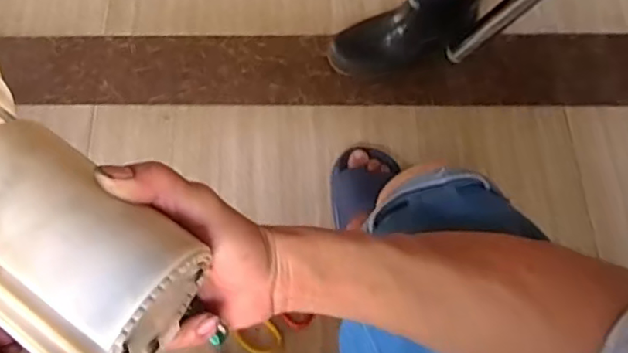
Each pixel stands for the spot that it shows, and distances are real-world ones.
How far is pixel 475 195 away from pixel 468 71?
0.664 meters

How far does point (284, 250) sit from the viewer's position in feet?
1.150

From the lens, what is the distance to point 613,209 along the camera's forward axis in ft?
3.190

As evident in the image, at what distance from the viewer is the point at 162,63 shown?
1.015m

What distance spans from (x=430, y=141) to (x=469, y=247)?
0.648 m

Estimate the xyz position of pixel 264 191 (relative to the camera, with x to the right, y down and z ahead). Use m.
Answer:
(-0.083, 0.024, 0.945)

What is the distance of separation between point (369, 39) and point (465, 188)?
1.998 ft

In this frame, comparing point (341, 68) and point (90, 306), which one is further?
point (341, 68)

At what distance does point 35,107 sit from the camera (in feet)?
3.095

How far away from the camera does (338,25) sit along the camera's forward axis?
3.591ft

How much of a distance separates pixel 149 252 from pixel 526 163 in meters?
0.844

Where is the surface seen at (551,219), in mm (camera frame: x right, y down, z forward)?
(349, 66, 966)

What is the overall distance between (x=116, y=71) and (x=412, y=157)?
0.529m

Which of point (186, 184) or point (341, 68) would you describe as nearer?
point (186, 184)

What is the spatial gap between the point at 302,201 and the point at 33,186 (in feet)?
2.248

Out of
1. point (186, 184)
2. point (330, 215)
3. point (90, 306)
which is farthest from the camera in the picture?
point (330, 215)

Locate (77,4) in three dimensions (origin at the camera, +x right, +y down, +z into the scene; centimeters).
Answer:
(-45.0, -32.8, 105.8)

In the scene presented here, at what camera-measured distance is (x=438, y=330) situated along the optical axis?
38.3 centimetres

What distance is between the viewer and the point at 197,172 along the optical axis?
0.945 m

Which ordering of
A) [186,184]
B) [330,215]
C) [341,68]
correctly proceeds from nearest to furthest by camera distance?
[186,184], [330,215], [341,68]

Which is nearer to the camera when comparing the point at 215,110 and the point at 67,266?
the point at 67,266

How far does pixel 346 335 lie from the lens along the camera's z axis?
0.500 metres

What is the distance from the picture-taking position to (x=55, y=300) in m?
0.251
